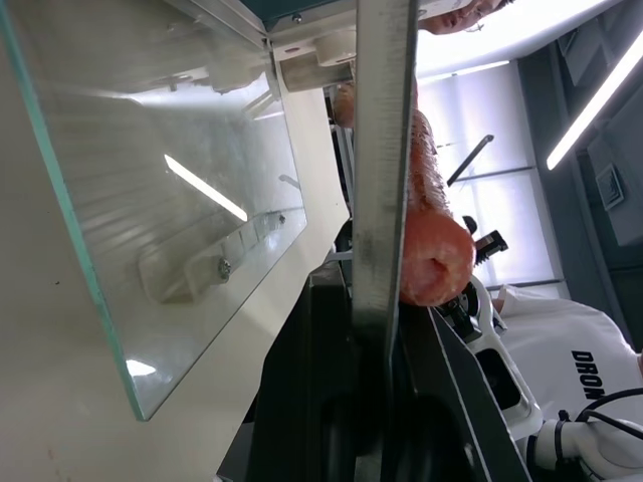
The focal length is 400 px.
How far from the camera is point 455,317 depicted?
0.229 metres

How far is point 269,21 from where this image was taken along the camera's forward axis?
29.7 cm

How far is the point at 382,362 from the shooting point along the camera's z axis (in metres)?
0.063

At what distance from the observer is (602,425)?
344 mm

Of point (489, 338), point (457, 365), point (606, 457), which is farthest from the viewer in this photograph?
point (606, 457)

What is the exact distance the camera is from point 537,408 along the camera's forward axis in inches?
7.93

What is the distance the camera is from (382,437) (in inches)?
2.46

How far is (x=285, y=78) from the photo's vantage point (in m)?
0.407

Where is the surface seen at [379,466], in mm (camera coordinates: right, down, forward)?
(9, 36, 64)

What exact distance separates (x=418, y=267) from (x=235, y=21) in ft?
0.799

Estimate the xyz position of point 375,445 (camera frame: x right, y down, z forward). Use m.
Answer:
(0.009, 0.032, 0.063)

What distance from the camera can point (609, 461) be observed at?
0.321 meters

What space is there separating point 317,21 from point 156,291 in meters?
0.259

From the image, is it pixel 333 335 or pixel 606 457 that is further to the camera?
pixel 606 457

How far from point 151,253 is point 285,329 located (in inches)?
4.21

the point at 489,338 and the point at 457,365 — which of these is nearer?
the point at 457,365

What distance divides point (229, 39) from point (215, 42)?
0.027m

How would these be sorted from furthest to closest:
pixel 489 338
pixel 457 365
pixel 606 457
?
pixel 606 457 > pixel 489 338 > pixel 457 365

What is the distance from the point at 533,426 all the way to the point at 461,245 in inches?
7.12

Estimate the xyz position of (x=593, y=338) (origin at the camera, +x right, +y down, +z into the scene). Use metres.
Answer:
(0.601, 0.211, 0.863)

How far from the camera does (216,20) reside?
0.227 metres

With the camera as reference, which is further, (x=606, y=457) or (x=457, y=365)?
(x=606, y=457)
